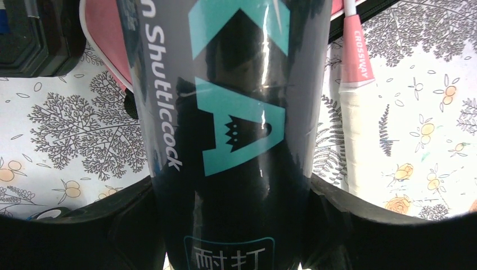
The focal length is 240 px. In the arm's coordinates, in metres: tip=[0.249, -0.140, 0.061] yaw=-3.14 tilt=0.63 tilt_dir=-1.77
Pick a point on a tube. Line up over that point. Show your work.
Tube: pixel (236, 112)
Where the gripper would land: (236, 168)
Offset right in the image ≈ -0.011 m
Offset up in the image ≈ 0.047 m
Image right, in the arm's axes = (cos(yaw), sin(yaw)) = (cos(-3.14), sin(-3.14)) = (-1.000, -0.002)
Image up, in the arm's axes = (-sin(yaw), cos(yaw)) = (0.002, -1.000)
Move = offset right × image right + offset up × image up = -0.011 × (-1.000, -0.002) + 0.047 × (0.002, -1.000) = (0.011, -0.047) m
Goal = tip + move = (0.249, -0.140) + (0.011, -0.047) = (0.260, -0.187) m
Distance to move = √(0.011² + (-0.047)²) = 0.048 m
Lined up already (within 0.02 m)? 0.048 ≥ 0.02, so no
